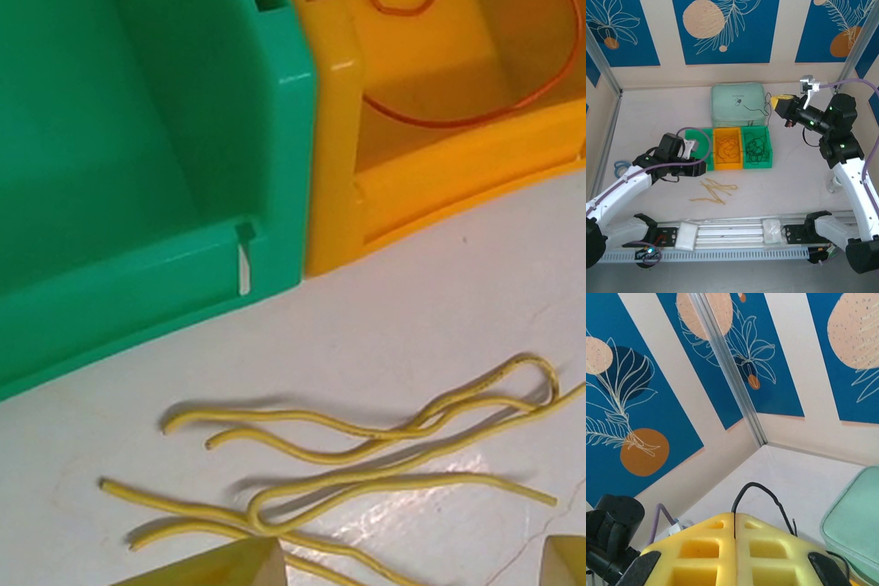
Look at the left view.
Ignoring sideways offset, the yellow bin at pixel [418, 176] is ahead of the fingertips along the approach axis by 111 millimetres.
